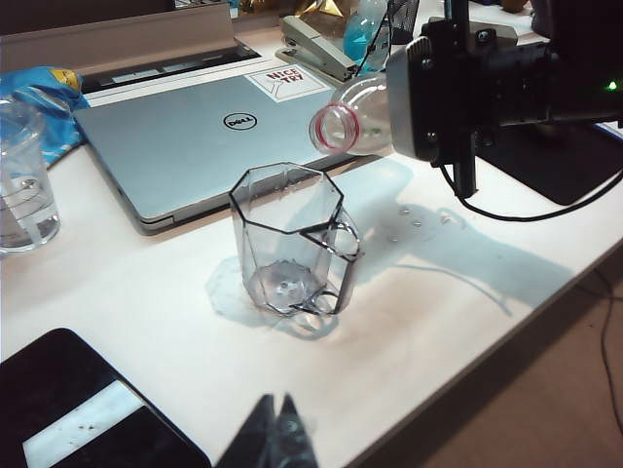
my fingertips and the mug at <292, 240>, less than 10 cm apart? No.
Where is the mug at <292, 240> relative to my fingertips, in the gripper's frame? Left 1.1 cm; down 6.5 cm; forward 19.0 cm.
